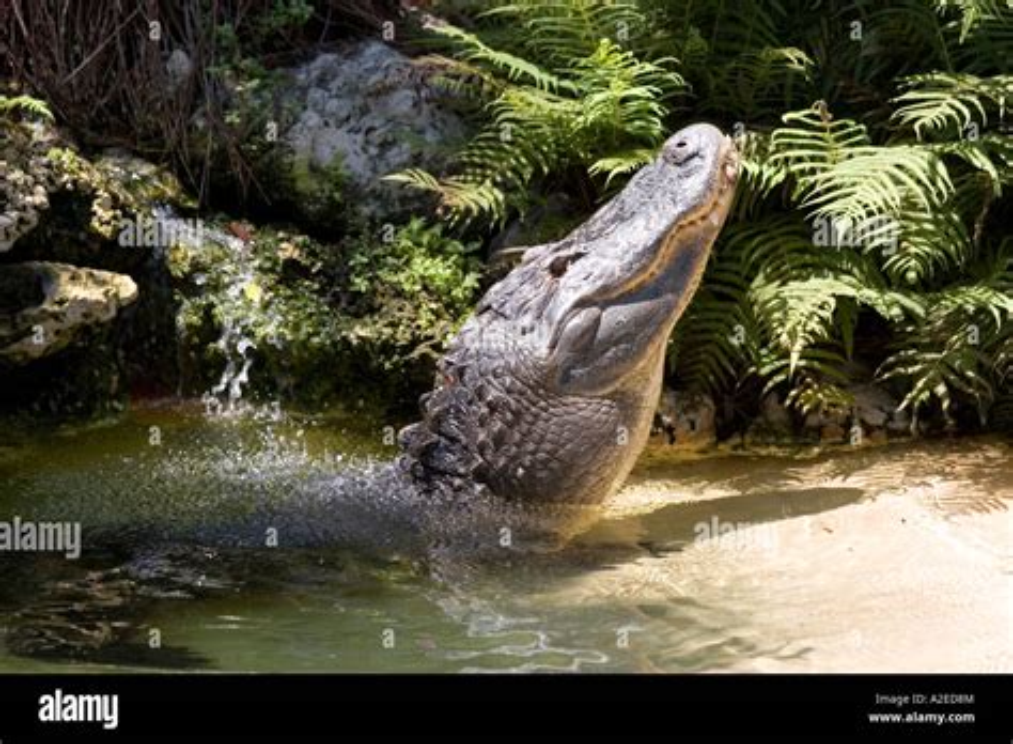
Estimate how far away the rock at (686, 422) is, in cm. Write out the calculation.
Edge pixels: (656, 413), (715, 413)
Real span ≈ 27.9 cm
Span in the image = 715 − 656 = 59 px
Focal length ≈ 1490 px
Depth = focal length × real span / span in the image = 1490 × 27.9 / 59 = 704.6 cm
